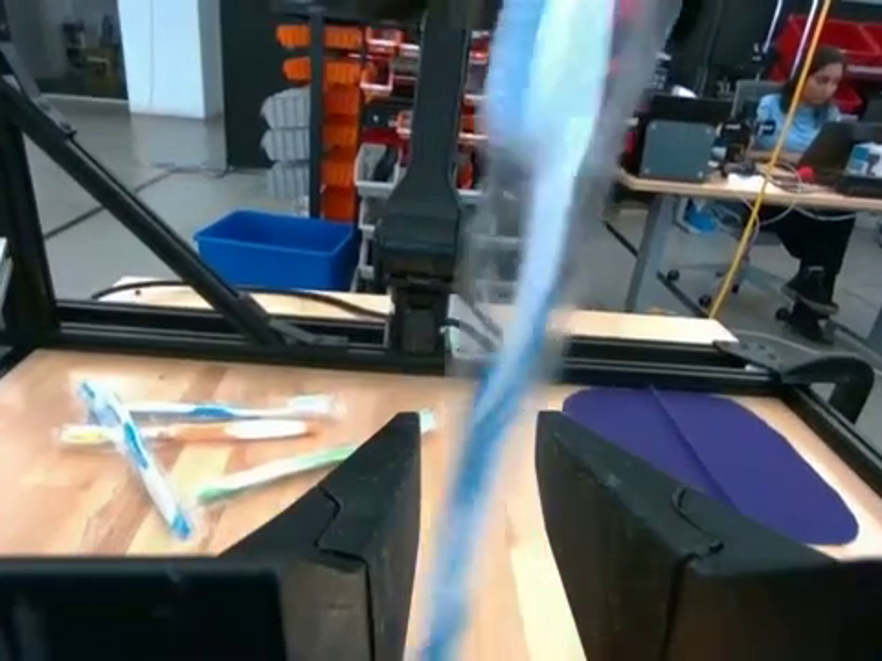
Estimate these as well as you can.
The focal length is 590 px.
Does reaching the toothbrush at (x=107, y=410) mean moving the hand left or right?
left
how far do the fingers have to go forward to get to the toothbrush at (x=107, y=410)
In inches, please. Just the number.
12.0
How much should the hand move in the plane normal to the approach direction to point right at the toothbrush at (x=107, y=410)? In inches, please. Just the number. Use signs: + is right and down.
[-9.8, 6.2]
